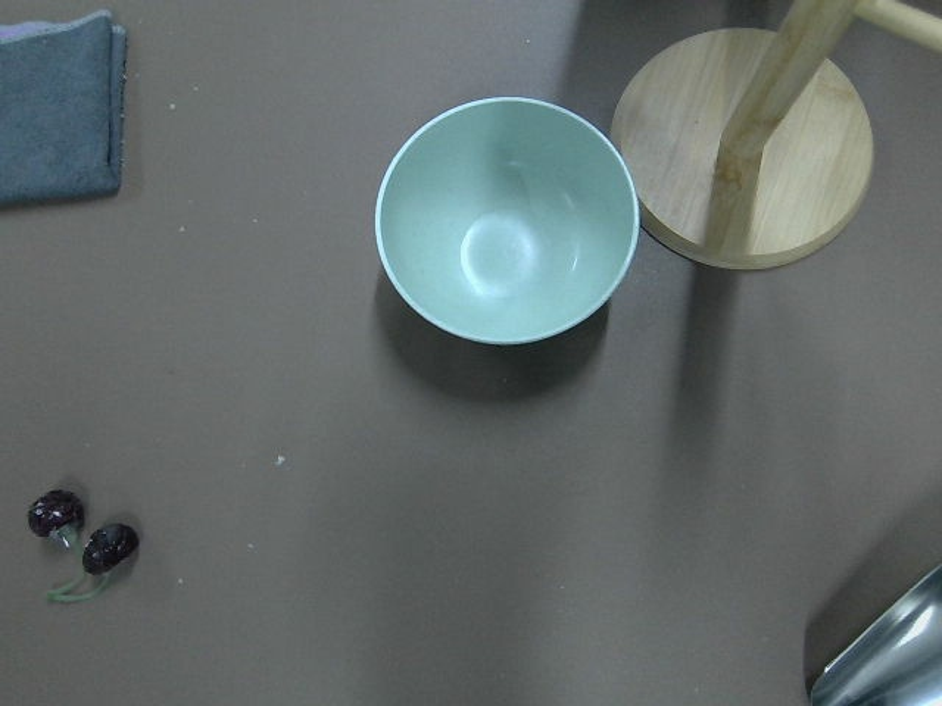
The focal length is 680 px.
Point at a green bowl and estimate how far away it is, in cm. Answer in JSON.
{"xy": [508, 199], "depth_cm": 39.3}
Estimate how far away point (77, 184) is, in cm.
41.7
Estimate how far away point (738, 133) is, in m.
0.368
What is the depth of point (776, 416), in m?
0.370
